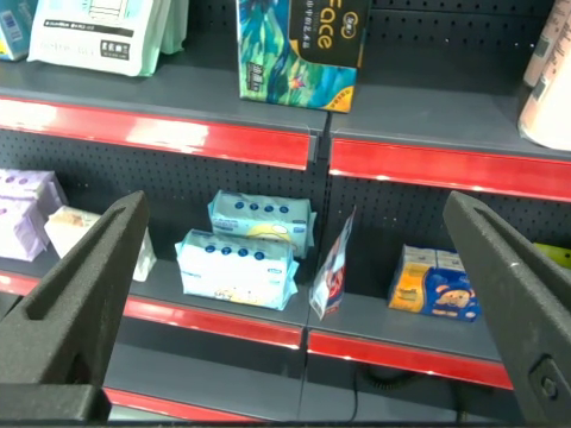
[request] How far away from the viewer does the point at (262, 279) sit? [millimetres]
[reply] 686 millimetres
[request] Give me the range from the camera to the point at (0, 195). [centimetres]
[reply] 81.2 centimetres
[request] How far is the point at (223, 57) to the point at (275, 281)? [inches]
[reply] 14.6 inches
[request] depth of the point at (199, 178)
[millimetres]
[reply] 829 millimetres
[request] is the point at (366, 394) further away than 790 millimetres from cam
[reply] yes
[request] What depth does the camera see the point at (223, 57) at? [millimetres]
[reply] 580 millimetres
